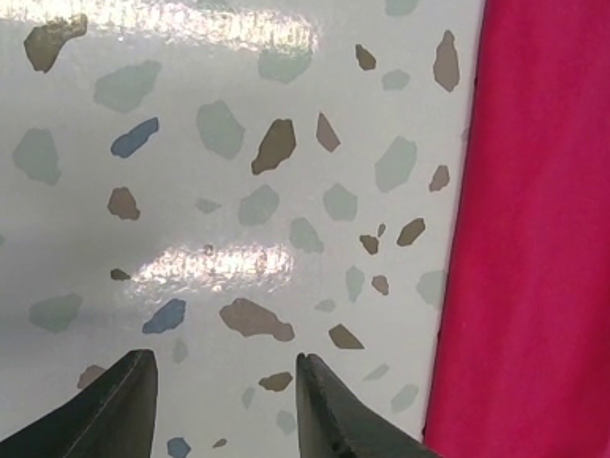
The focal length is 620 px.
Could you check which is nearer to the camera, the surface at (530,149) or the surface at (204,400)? surface at (204,400)
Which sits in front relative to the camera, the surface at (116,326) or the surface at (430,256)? surface at (116,326)
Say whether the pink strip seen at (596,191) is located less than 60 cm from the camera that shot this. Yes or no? yes
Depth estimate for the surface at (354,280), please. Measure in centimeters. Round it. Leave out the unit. 23
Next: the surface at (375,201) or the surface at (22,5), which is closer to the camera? surface at (22,5)
